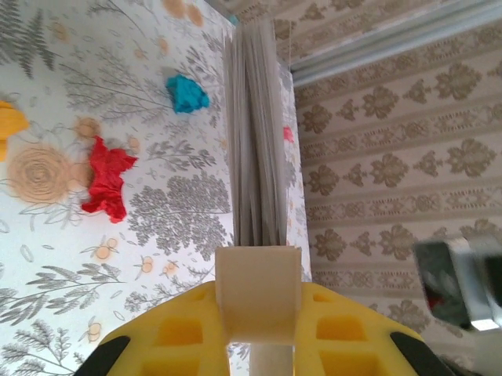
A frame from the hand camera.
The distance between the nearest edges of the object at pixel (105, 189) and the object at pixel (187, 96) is 0.095 m.
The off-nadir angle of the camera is 57 degrees.
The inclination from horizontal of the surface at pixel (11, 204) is 0 degrees.
